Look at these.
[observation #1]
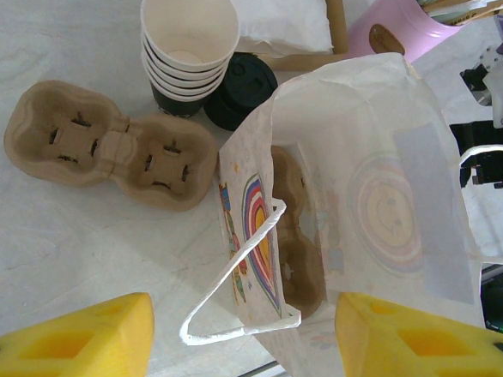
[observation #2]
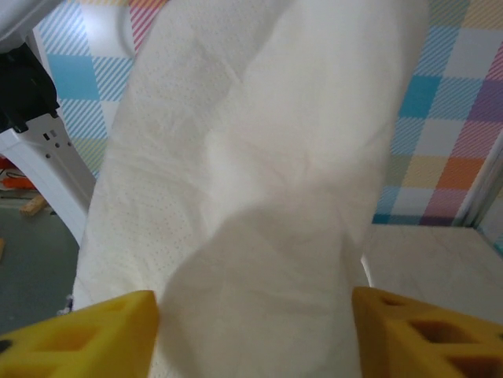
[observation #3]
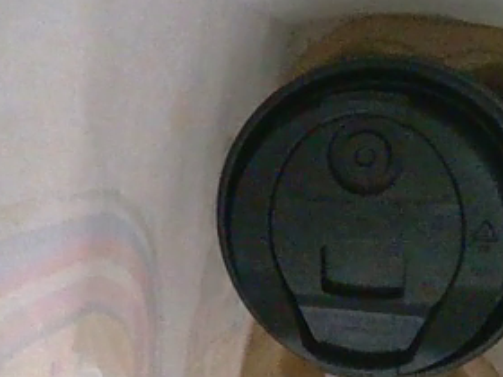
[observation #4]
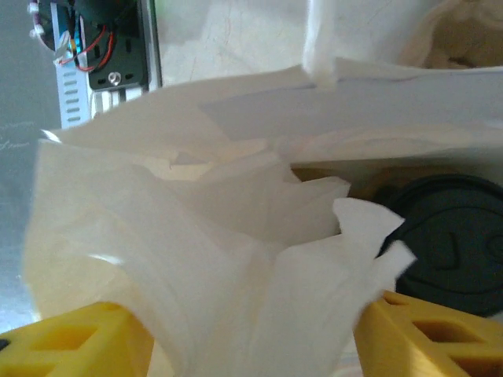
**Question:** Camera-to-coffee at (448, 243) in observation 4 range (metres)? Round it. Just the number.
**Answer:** 0.17

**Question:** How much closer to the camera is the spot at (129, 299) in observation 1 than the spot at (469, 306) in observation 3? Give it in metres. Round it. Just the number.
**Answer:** 0.08

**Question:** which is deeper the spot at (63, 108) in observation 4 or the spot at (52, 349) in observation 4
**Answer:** spot at (63, 108) in observation 4

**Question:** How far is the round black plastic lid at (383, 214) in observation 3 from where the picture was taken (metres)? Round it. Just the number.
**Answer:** 0.17

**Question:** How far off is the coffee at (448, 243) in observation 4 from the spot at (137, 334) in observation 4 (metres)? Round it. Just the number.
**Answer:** 0.17

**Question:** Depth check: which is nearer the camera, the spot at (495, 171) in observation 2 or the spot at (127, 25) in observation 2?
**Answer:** spot at (127, 25) in observation 2

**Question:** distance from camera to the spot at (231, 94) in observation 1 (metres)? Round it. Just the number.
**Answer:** 0.40

